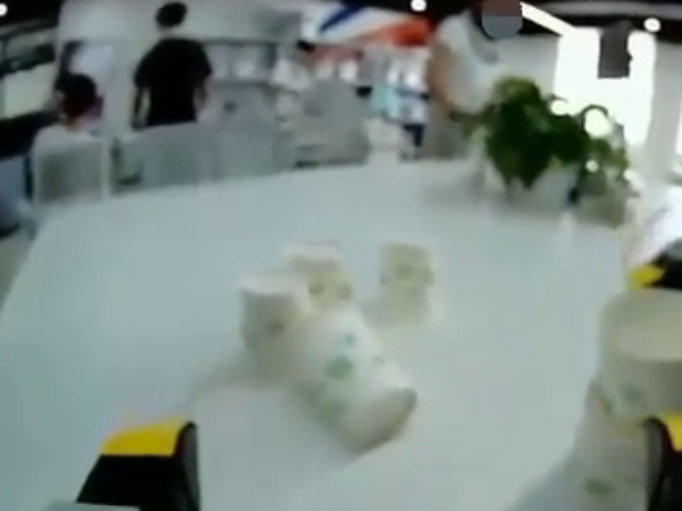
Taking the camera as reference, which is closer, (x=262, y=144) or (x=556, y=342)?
(x=556, y=342)

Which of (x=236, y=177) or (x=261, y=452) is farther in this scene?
(x=236, y=177)

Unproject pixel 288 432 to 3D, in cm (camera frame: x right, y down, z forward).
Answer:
(-4.1, 12.5, 26.4)

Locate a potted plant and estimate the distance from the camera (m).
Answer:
(539,138), 0.745 m

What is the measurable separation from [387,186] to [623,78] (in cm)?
174.9

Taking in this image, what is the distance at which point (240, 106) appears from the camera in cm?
458.0

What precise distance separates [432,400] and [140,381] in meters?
0.249

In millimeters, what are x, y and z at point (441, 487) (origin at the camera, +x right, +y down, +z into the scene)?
(57, 146, 213)

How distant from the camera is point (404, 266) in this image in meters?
0.394

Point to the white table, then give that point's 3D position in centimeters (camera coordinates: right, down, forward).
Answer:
(112, 283), at (-31.5, 3.7, 47.5)

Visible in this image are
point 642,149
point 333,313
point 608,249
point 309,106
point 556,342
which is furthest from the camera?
point 642,149

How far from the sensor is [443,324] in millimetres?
399

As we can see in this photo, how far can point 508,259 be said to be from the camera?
557 mm

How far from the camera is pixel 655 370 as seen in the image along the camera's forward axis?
0.128 metres

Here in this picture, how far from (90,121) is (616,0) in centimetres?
550.2

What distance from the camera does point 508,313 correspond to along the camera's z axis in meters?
0.415

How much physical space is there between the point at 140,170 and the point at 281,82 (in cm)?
361.6

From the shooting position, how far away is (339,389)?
0.853ft

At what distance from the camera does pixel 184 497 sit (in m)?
0.079
